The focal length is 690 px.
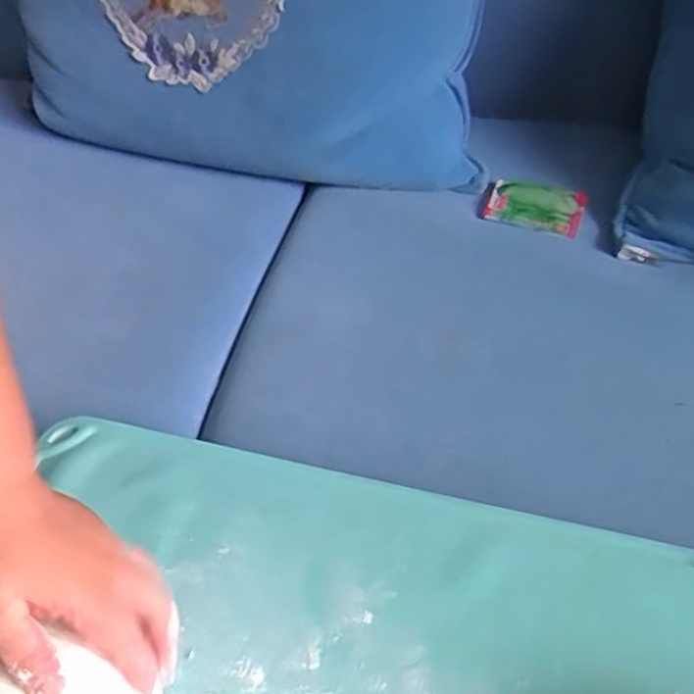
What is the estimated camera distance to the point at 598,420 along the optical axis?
59.8 cm

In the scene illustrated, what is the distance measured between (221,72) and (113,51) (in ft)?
0.510

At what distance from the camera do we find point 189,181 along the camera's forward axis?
864 millimetres

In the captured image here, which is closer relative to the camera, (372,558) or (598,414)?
(372,558)

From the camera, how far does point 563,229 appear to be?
79.0cm

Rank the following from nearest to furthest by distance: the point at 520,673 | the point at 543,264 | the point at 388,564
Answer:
the point at 520,673, the point at 388,564, the point at 543,264

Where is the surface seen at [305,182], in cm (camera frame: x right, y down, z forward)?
(-5.2, -20.3, 85.1)

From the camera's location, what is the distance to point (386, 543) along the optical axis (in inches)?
18.04

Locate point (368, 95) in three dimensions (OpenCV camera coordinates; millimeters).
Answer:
(25, -297, 811)

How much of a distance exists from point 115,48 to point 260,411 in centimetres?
51.5

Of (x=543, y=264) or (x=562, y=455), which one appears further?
(x=543, y=264)

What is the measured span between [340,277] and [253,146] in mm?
226

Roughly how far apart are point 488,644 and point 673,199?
20.90 inches

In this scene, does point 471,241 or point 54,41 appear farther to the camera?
point 54,41

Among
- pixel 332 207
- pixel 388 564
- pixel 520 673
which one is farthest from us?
pixel 332 207

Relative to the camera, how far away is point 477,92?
1.088 meters

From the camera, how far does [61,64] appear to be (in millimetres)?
882

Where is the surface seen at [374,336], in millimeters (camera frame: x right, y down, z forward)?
(27, -10, 661)

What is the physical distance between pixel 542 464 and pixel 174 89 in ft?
1.977

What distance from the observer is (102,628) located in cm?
34.7

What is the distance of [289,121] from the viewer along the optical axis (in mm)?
820

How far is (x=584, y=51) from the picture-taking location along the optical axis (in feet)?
2.869

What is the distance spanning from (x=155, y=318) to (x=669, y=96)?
66.8 centimetres
